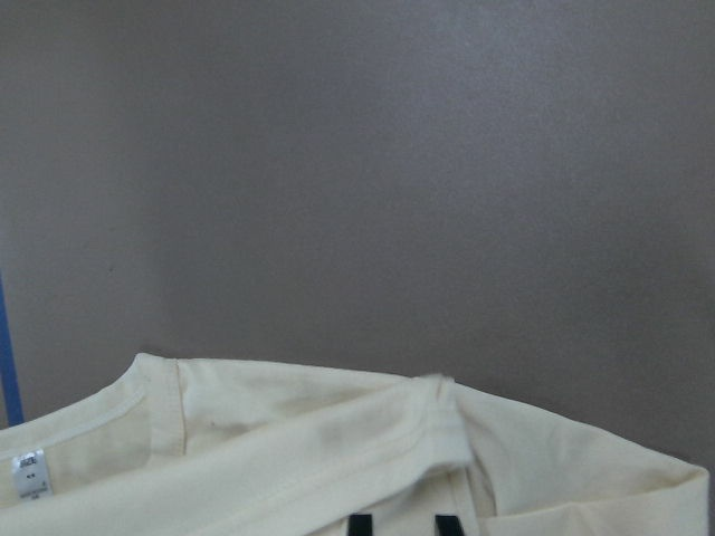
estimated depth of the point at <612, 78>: 22.0 cm.
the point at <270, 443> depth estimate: 23.2 cm.
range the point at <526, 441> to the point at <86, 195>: 24.9 cm.
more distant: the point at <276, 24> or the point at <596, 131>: The point at <276, 24>.
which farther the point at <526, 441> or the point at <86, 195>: The point at <86, 195>.
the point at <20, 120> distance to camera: 29.5 cm.
